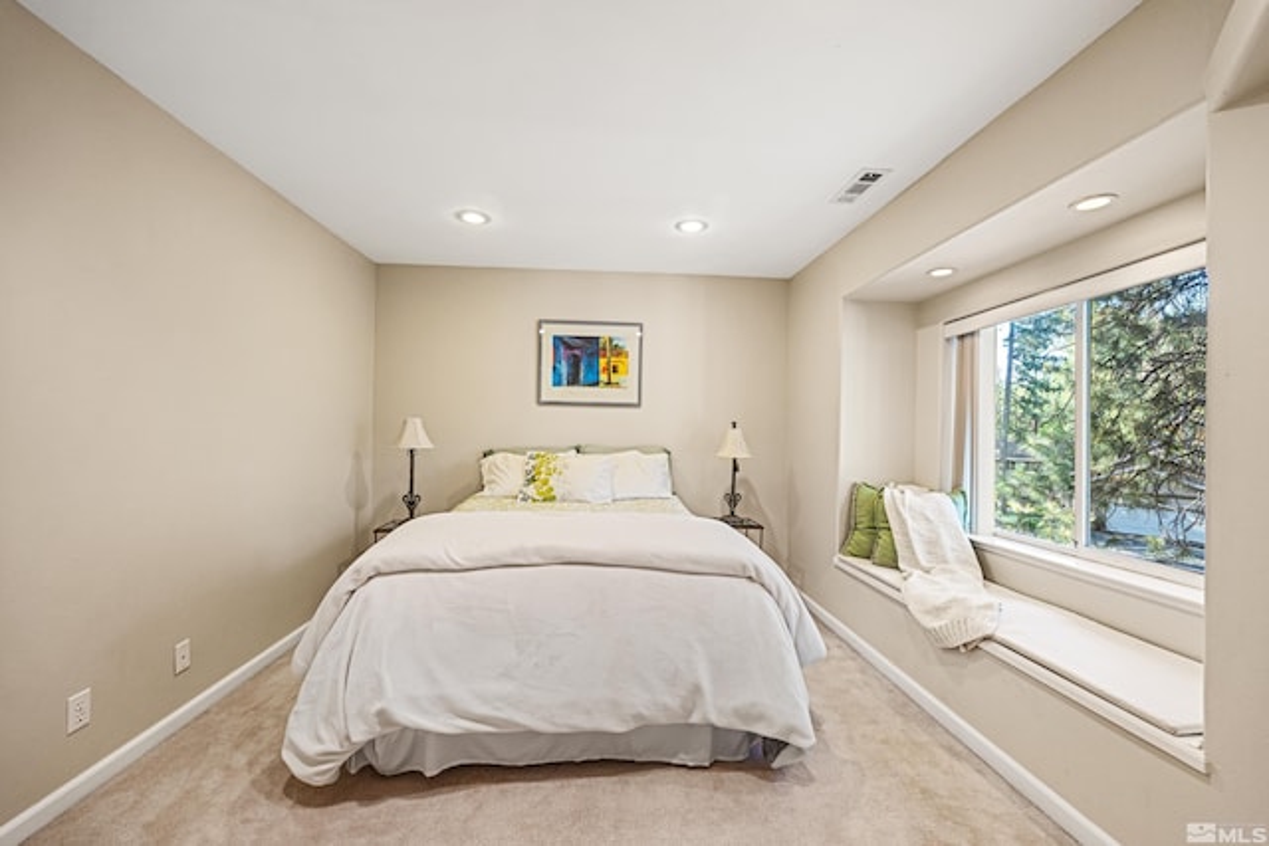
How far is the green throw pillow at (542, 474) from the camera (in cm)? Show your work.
Endpoints: (539, 451), (539, 502)
True size ≈ 33.6 cm
Size in pixels = 502 - 451 = 51 px
Focal length ≈ 520 px
Depth = focal length * true size / size in pixels = 520 * 33.6 / 51 = 342.6 cm
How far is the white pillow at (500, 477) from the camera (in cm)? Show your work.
Endpoints: (480, 474), (524, 474)
True size ≈ 30.4 cm
Size in pixels = 524 - 480 = 44 px
Depth = focal length * true size / size in pixels = 520 * 30.4 / 44 = 359.3 cm
